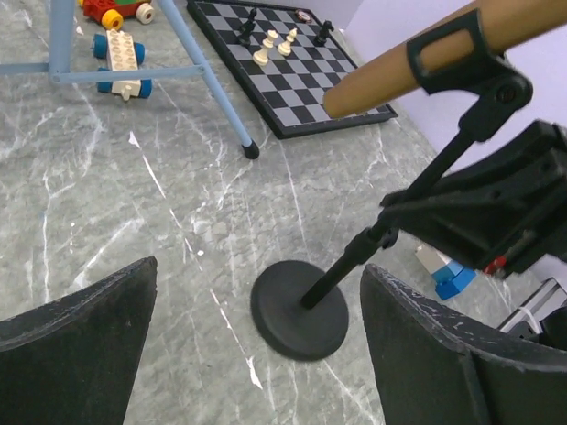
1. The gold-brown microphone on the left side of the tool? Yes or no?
No
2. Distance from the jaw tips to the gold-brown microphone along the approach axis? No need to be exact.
120 mm more.
